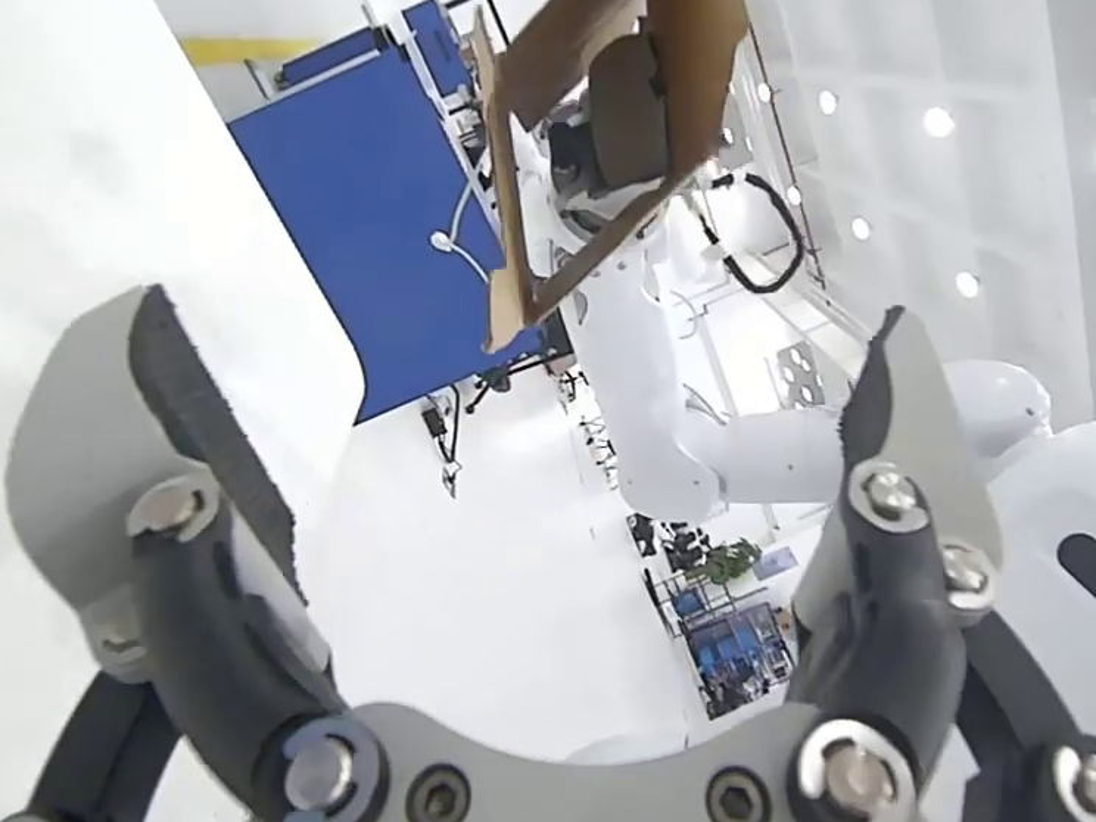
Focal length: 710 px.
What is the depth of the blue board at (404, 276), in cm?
127.5
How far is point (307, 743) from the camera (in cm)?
6.0
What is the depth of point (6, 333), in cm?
31.9
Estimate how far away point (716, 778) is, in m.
0.063
